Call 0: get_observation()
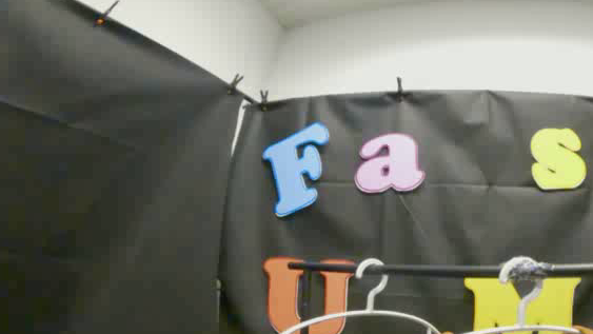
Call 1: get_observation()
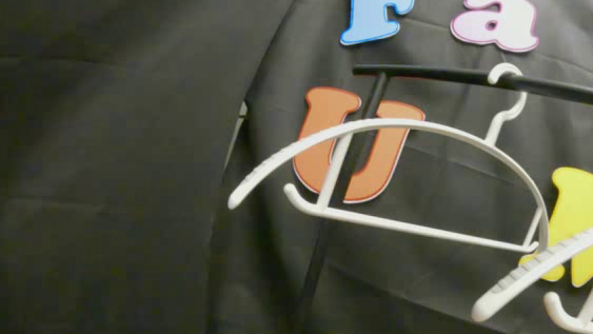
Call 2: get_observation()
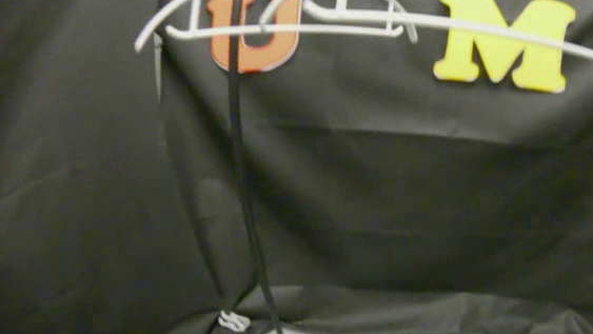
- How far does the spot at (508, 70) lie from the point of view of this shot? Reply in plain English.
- Its depth is about 0.6 m.
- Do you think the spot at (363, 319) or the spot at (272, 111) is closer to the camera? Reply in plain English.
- Closer: the spot at (272, 111)
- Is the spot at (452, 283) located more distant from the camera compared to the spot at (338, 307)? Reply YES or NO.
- NO.
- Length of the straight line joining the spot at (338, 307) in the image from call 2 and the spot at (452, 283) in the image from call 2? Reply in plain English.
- They're about 0.4 m apart.
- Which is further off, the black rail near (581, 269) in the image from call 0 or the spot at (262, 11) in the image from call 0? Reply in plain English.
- I think the spot at (262, 11) in the image from call 0.
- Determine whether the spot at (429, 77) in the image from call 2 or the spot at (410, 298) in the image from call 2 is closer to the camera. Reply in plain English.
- Closer: the spot at (429, 77) in the image from call 2
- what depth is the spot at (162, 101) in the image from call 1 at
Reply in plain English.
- I'd say 0.8 m.
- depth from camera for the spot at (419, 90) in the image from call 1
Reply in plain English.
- The spot at (419, 90) in the image from call 1 sits about 0.7 m away.
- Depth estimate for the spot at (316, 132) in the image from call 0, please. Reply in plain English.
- Depth: 1.2 m.
